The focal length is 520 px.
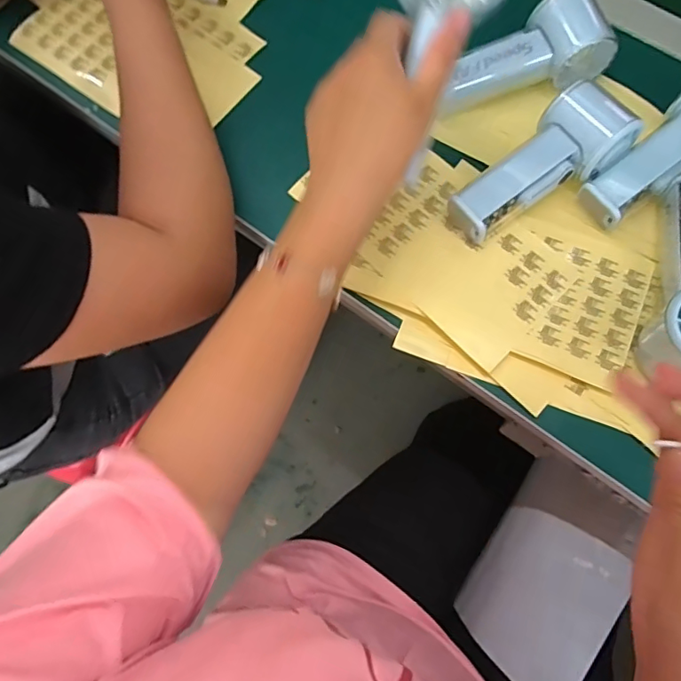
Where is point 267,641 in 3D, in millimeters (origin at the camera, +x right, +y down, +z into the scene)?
(-34, 142, 259)

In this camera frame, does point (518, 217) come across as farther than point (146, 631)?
Yes

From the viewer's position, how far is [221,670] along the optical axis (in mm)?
236

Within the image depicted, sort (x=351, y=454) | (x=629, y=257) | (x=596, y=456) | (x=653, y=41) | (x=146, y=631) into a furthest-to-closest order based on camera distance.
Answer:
(x=351, y=454)
(x=653, y=41)
(x=629, y=257)
(x=596, y=456)
(x=146, y=631)

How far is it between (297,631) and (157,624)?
79mm

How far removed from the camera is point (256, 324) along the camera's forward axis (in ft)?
1.030

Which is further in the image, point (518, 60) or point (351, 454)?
point (351, 454)

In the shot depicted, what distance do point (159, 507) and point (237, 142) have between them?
0.300m

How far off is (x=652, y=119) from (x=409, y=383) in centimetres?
77.7

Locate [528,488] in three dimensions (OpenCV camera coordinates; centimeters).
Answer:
(20.3, 15.8, 55.5)

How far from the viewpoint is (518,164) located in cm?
37.8

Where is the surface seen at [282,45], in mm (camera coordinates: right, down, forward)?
(-52, -268, 466)

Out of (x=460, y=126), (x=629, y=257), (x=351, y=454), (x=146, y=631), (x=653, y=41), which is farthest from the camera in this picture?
(x=351, y=454)

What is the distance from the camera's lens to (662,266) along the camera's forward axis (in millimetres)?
374

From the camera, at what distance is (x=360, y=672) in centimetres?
27.3

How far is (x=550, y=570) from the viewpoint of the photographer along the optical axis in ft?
1.490

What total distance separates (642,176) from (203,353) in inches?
13.39

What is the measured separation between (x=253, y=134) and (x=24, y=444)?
1.163 ft

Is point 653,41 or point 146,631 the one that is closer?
point 146,631

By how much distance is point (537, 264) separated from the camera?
38.1 cm

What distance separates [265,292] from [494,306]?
17.4 centimetres

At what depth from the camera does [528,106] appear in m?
0.425

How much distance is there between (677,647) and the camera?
0.213 meters
